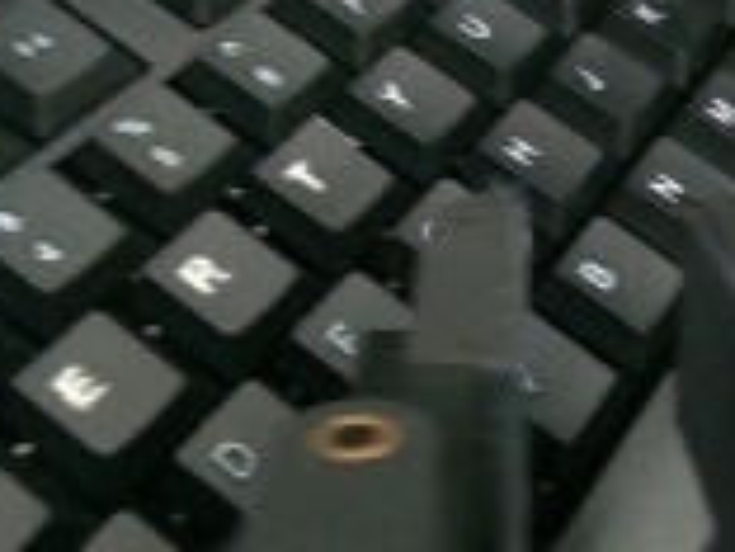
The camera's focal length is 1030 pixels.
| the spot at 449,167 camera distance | 5.7 in |
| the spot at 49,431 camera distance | 4.6 in |
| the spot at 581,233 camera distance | 5.6 in |
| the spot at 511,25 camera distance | 6.0 in |
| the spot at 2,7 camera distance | 5.9 in |
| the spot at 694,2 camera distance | 6.4 in |
